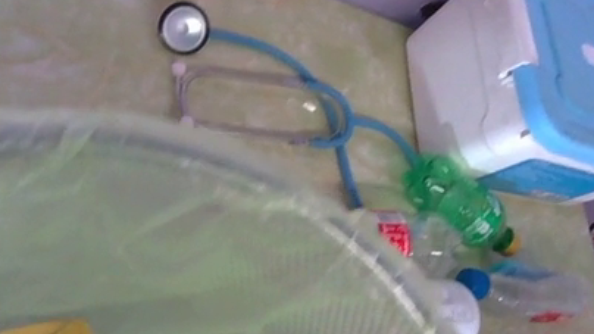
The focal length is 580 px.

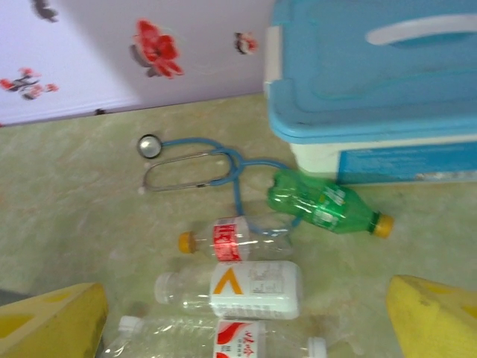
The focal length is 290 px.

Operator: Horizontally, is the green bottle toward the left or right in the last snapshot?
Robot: right
